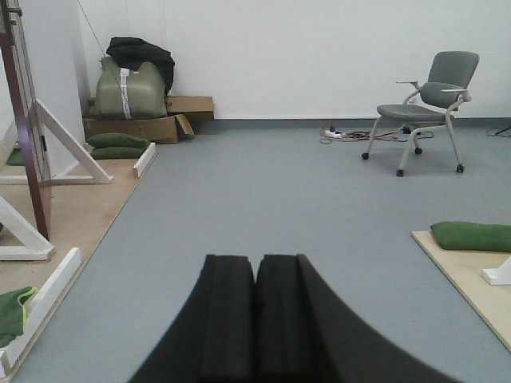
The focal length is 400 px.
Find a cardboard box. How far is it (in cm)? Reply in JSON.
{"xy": [197, 108], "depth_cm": 376.5}
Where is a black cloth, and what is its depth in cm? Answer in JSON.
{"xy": [130, 52], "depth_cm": 356.9}
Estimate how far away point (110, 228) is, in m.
2.08
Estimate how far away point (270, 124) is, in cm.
415.2
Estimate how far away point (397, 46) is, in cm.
391.5
